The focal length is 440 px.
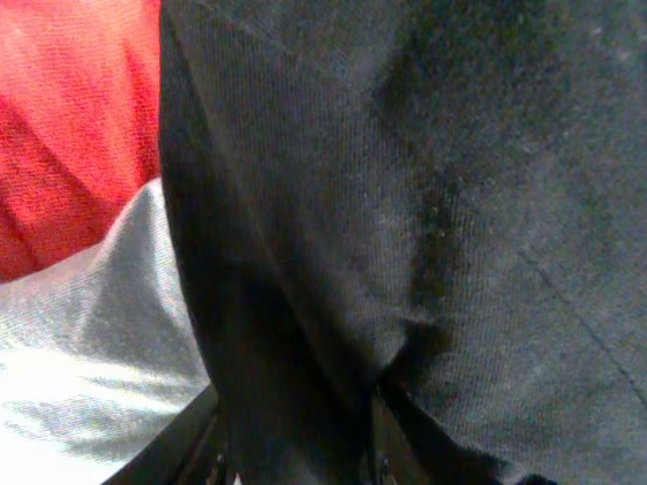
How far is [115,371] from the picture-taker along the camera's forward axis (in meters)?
0.090

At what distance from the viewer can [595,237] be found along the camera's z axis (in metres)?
0.071

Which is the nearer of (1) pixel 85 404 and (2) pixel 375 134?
(2) pixel 375 134

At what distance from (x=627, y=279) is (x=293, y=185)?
56 millimetres

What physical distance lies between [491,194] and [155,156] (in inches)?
2.44

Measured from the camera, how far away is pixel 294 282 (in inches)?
3.33

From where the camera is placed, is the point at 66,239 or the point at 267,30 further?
the point at 66,239

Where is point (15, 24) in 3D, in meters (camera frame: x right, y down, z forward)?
(-0.056, -0.039, 0.075)

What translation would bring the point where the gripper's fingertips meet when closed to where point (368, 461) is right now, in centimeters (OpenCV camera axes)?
(1.5, 1.3, 0.0)

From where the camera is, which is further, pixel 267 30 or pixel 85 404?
pixel 85 404

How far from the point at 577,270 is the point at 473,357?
0.075ft

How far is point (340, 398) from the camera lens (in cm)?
9.1

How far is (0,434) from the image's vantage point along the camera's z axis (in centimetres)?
10.0

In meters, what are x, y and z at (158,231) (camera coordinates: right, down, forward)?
(-0.033, -0.002, 0.086)

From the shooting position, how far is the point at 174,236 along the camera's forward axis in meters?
0.082

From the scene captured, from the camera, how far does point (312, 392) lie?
8.9cm

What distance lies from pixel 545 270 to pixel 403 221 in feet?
0.080

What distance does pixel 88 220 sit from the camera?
0.287ft

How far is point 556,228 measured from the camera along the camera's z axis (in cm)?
7.1

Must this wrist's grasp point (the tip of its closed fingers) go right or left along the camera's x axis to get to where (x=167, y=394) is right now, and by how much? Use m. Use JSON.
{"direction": "left", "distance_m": 0.029}

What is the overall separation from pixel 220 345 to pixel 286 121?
0.144 feet

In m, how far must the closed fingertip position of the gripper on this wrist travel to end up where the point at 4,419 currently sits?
0.070

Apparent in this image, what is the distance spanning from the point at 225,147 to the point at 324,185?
1.9 centimetres

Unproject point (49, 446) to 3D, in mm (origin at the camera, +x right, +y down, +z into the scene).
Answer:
(-66, 49, 101)
